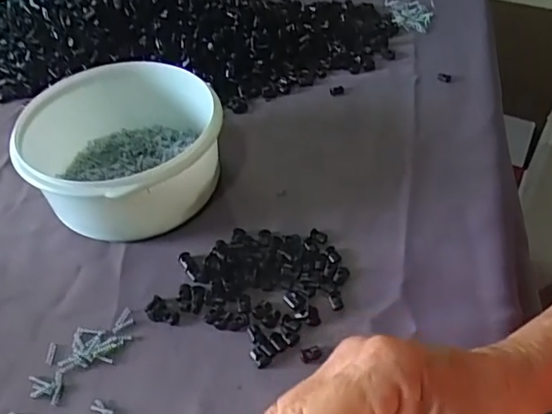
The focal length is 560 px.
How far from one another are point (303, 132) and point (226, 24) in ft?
0.55

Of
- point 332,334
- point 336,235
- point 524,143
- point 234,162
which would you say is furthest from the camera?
point 524,143

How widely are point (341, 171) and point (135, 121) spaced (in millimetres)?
202

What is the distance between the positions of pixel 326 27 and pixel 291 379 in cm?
42.3

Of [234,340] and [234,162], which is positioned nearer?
[234,340]

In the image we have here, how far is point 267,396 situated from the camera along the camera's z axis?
0.36 m

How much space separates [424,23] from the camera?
64.9cm

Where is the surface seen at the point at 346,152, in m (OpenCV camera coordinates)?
(0.066, -0.051, 0.521)

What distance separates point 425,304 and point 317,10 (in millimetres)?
410

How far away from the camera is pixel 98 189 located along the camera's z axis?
15.85 inches

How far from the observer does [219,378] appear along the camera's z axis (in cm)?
37.6

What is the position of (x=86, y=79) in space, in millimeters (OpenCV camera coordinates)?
(-160, -108, 487)

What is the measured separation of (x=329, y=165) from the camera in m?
0.51

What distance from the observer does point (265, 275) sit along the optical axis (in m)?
0.43

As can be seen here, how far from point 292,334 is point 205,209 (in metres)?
0.14

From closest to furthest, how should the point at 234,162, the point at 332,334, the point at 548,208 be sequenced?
the point at 332,334
the point at 234,162
the point at 548,208

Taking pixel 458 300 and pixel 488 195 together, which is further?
pixel 488 195

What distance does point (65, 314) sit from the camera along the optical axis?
0.42m

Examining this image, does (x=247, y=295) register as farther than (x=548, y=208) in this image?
No

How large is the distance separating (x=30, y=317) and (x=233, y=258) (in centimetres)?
15.3

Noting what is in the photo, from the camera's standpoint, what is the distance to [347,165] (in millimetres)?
509

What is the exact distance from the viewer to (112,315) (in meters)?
0.42

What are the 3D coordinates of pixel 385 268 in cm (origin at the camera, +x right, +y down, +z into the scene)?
(8.3, 4.7, 42.6)
